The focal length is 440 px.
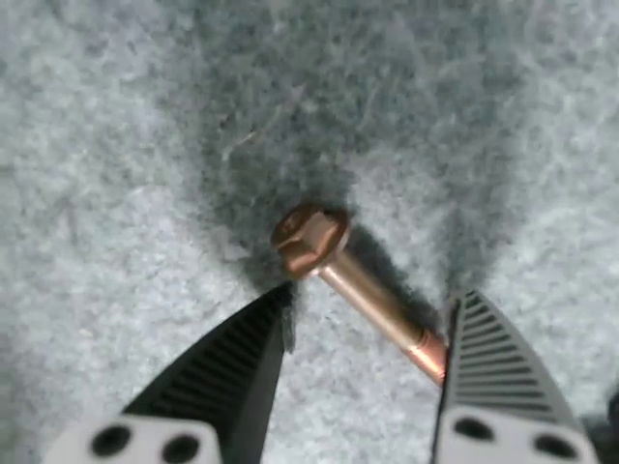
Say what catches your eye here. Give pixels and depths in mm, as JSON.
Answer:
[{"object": "carpet", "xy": [116, 116], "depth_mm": 103}, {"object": "bolt", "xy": [334, 261], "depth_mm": 108}]

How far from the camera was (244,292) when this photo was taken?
0.407 ft

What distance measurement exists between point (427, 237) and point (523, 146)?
0.102ft

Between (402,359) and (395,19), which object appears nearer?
(395,19)

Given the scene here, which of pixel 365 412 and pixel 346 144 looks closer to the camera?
pixel 346 144

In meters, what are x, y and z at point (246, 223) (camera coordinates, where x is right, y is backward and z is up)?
(-0.017, -0.115, 0.002)

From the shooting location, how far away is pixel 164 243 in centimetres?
11.7

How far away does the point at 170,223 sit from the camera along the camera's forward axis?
0.12 meters

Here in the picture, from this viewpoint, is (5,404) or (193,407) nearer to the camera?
(193,407)

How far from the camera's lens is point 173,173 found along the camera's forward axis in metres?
0.11

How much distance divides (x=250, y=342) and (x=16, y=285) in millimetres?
70

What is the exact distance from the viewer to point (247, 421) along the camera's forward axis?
0.09m

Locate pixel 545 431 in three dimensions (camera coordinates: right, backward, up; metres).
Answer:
(0.040, -0.074, -0.033)

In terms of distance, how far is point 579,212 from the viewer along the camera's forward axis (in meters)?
0.11

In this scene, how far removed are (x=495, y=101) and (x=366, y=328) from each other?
6.9 cm

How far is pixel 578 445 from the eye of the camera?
0.07 meters

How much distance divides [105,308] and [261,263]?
0.05m

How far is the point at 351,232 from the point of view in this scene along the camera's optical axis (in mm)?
115
